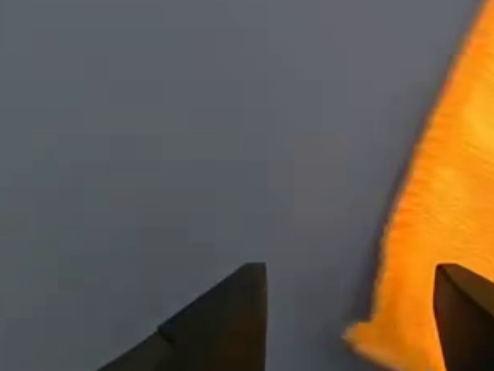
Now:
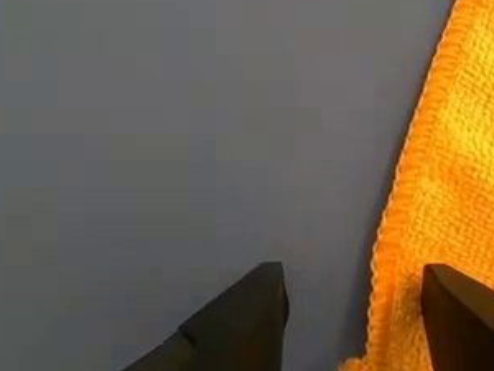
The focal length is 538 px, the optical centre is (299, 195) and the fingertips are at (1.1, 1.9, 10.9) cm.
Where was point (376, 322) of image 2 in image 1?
[383, 292]
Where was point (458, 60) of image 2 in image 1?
[482, 59]
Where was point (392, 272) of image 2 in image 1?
[402, 251]
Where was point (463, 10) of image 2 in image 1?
[491, 13]
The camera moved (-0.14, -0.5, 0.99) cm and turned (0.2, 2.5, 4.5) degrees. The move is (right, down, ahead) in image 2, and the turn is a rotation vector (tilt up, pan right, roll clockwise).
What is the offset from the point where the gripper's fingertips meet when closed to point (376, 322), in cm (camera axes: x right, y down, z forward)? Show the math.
Match in image 1: (383, 292)
Lens distortion: small
Without the rotation = (383, 292) rotated by (-0.2, -2.5, -4.5) degrees = (367, 287)
Parallax in y = 287 - 322 = -35 px
Pixels from centre = 287 - 195 = 92 px
Depth = (focal length · move down - pixels from centre · move ahead) / parallax = (538 · (-0.5) - 92 · 0.99) / (-35) = (-269 - 91.08) / (-35) = -360.08 / (-35) = 10.3 cm
Right of the camera = (x - centre x) · depth / focal length = (376 - 299) · 10.3 / 538 = 1.5 cm
Down from the camera = (y - centre y) · depth / focal length = (322 - 195) · 10.3 / 538 = 2.4 cm
From the fingertips = (right, down, depth) - fingertips = (1.5, 2.4, 10.3) - (1.1, 1.9, 10.9) = (0.4, 0.5, -0.6) cm
Between the fingers? yes
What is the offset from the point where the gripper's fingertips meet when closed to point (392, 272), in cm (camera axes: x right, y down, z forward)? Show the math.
Match in image 1: (402, 251)
Lens distortion: small
Without the rotation = (402, 251) rotated by (-0.2, -2.5, -4.5) degrees = (382, 245)
Parallax in y = 245 - 272 = -27 px
Pixels from centre = 245 - 195 = 50 px
Depth = (focal length · move down - pixels from centre · move ahead) / parallax = (538 · (-0.5) - 50 · 0.99) / (-27) = (-269 - 49.5) / (-27) = -318.5 / (-27) = 11.8 cm
Right of the camera = (x - centre x) · depth / focal length = (392 - 299) · 11.8 / 538 = 2.0 cm
Down from the camera = (y - centre y) · depth / focal length = (272 - 195) · 11.8 / 538 = 1.7 cm
From the fingertips = (right, down, depth) - fingertips = (2.0, 1.7, 11.8) - (1.1, 1.9, 10.9) = (0.9, -0.2, 0.9) cm
Between the fingers? maybe
